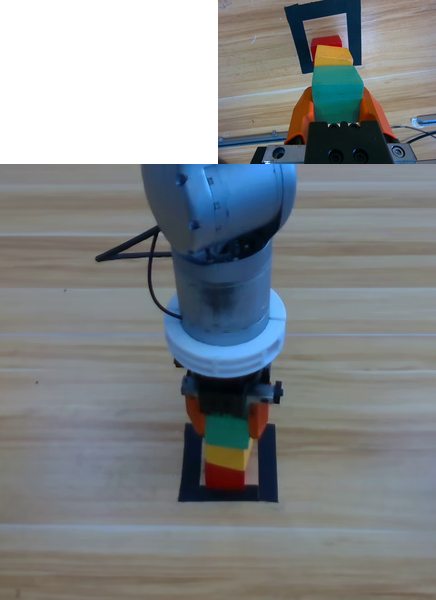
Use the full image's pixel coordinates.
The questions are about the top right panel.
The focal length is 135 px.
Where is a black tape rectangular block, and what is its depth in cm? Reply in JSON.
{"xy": [354, 30], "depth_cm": 19.7}
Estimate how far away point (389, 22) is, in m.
0.19
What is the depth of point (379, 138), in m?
0.07
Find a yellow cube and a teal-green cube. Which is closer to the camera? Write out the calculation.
Yellow cube: pixel (333, 56), depth: about 13.5 cm
Teal-green cube: pixel (337, 96), depth: about 11.1 cm
Compare the depths: 11.1 < 13.5
Closer to the camera: teal-green cube
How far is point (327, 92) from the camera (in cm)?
10.9
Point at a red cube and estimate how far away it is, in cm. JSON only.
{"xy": [326, 41], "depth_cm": 18.1}
